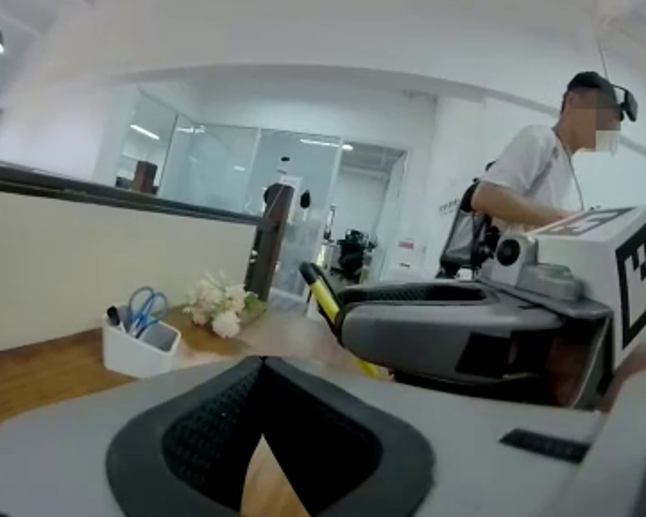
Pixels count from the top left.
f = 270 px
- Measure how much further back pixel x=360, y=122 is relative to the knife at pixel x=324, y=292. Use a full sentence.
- Relative to the camera, pixel x=360, y=122 is deeper than the knife at pixel x=324, y=292 by 9.7 feet.
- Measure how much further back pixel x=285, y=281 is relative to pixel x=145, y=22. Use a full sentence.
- Relative to the camera, pixel x=285, y=281 is deeper than pixel x=145, y=22 by 6.3 feet.
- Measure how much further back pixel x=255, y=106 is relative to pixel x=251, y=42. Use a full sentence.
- Relative to the camera, pixel x=255, y=106 is deeper than pixel x=251, y=42 by 5.1 feet.
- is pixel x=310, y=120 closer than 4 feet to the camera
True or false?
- false
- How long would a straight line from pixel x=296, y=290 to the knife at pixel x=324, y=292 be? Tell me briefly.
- Straight-line distance, pixel x=296, y=290 to the knife at pixel x=324, y=292: 11.3 feet.
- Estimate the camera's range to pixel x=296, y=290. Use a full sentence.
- The camera sees pixel x=296, y=290 at a depth of 11.6 feet.
